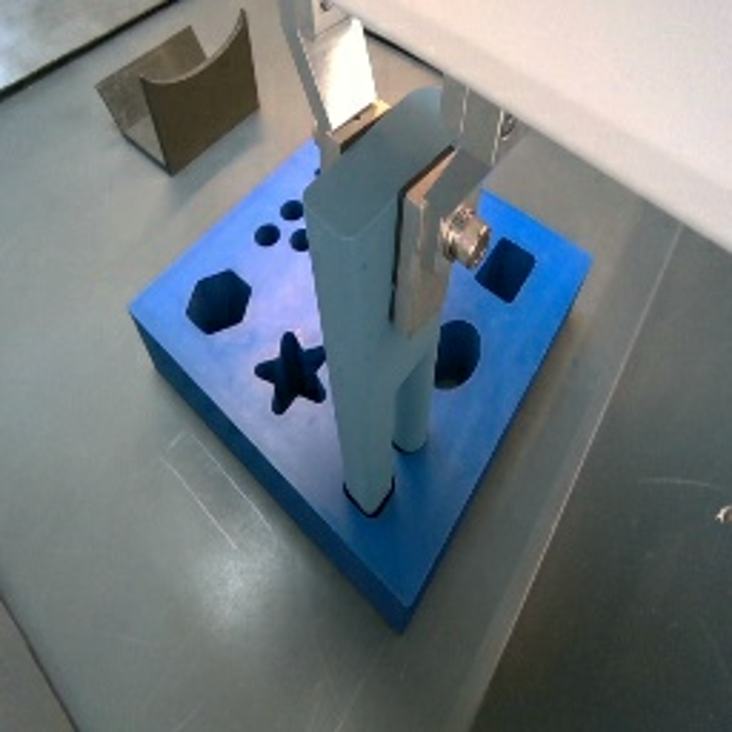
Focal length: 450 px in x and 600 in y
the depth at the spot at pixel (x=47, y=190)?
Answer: Approx. 426 millimetres
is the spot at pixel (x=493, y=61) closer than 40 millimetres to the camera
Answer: Nope
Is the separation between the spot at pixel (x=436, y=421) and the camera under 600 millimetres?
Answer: Yep
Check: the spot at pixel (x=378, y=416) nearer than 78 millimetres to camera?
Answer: Nope
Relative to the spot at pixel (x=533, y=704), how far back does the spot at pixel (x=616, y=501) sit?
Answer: Approx. 37 millimetres
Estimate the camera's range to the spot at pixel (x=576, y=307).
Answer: Approx. 358 millimetres
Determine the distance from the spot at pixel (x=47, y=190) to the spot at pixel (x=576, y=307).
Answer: Approx. 487 millimetres
